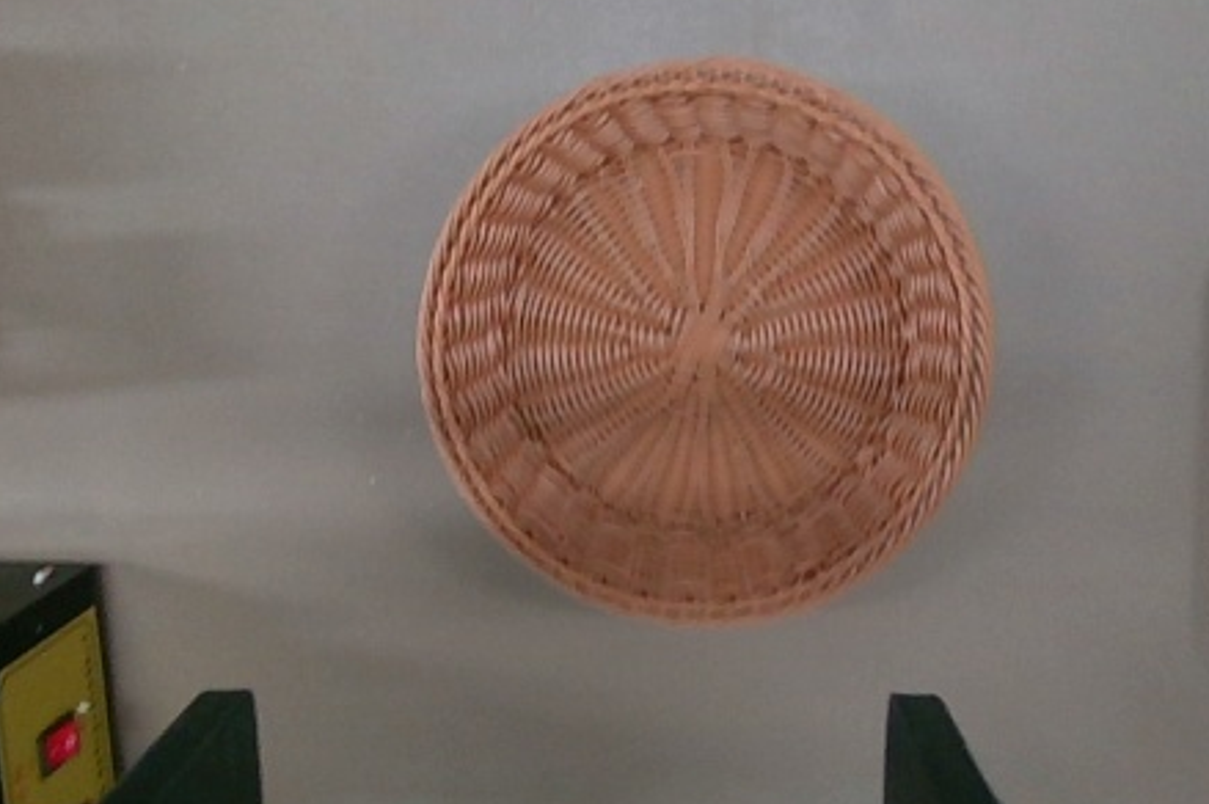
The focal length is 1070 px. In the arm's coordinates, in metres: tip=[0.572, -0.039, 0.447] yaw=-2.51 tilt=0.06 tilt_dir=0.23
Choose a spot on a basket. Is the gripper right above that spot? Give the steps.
Basket: pixel (703, 337)
Spot straight below the gripper: (678, 350)
Gap right in the image ≈ 0.014 m
Gap up in the image ≈ 0.007 m
Image right, in the arm's axes = (cos(yaw), sin(yaw)) = (cos(-2.51), sin(-2.51)) = (-0.807, -0.590)
Image up, in the arm's axes = (-sin(yaw), cos(yaw)) = (0.590, -0.807)
Move = gap right × image right + gap up × image up = 0.014 × (-0.807, -0.590) + 0.007 × (0.590, -0.807) = (-0.007, -0.014) m
New position = tip + move = (0.572, -0.039) + (-0.007, -0.014) = (0.565, -0.053) m
Length of the move = √((-0.007)² + (-0.014)²) = 0.016 m
Lined up (within 0.02 m)? 0.016 < 0.02, so yes
